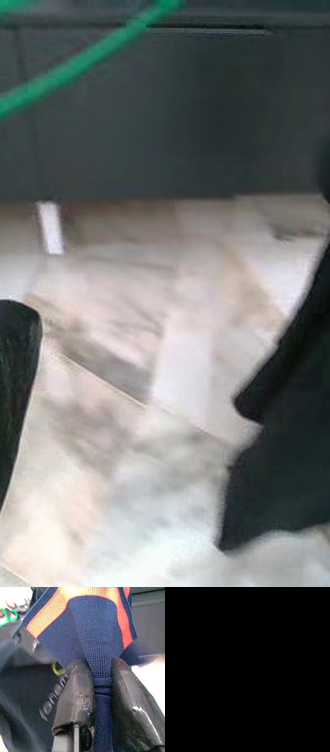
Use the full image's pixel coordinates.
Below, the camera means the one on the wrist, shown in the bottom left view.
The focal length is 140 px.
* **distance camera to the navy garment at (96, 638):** 3 in
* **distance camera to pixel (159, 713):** 2 in
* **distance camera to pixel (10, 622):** 32 in
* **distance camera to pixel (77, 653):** 4 in
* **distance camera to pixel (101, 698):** 3 in
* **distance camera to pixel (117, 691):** 3 in
